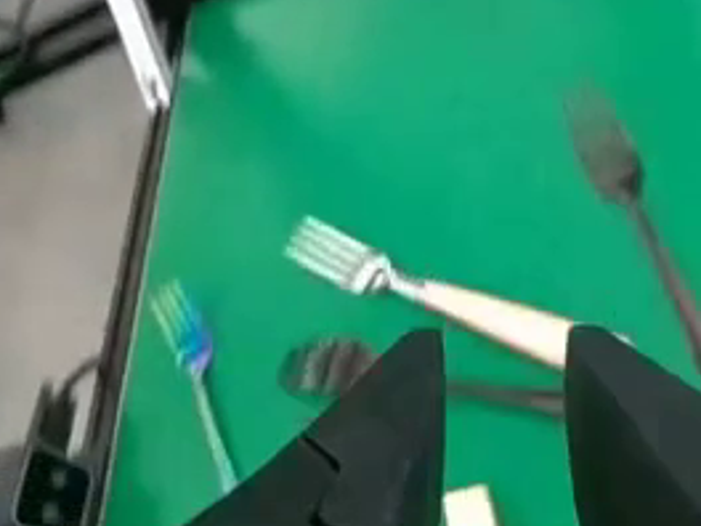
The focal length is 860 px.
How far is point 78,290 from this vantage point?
2010 mm

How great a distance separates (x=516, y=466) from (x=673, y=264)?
0.366 ft

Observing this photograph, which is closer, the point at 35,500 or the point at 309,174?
the point at 35,500

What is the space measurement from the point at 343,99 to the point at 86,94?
2.140m

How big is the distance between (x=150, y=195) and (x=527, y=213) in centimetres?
28.7

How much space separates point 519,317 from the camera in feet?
1.276

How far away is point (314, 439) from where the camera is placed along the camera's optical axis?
2.91 inches

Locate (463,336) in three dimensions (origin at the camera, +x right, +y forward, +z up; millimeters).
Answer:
(54, 407, -34)

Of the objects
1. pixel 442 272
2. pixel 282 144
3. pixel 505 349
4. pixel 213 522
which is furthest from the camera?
pixel 282 144

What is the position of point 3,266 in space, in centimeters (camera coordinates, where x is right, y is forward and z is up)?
(-86.3, 222.2, -0.7)

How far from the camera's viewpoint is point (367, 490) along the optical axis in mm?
65

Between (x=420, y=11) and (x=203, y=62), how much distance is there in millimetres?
193

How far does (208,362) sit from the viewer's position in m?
0.485

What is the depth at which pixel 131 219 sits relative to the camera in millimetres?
595

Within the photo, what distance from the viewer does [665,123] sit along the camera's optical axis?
414 mm

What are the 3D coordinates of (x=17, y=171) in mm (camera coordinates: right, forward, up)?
(-927, 2463, 259)

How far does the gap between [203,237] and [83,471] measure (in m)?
0.158

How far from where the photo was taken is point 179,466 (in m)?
0.454

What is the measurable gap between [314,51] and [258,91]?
0.048 metres

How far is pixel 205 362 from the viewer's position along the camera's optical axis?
48.3cm

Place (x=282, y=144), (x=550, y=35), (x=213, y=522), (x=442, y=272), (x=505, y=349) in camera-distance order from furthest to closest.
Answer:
1. (x=282, y=144)
2. (x=550, y=35)
3. (x=442, y=272)
4. (x=505, y=349)
5. (x=213, y=522)

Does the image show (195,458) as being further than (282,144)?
No

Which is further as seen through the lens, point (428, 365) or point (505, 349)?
point (505, 349)
